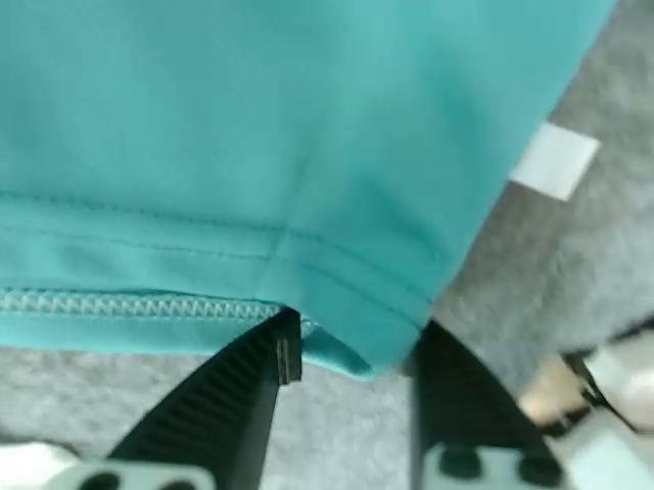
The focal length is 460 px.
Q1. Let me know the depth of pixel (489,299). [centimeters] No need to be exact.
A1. 14

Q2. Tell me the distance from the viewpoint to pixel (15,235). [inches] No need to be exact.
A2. 4

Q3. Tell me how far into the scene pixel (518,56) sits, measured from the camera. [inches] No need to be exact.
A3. 4

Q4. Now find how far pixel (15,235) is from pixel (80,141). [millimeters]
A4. 23

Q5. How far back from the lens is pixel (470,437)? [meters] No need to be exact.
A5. 0.08

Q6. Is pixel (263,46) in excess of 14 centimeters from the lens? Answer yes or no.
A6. No

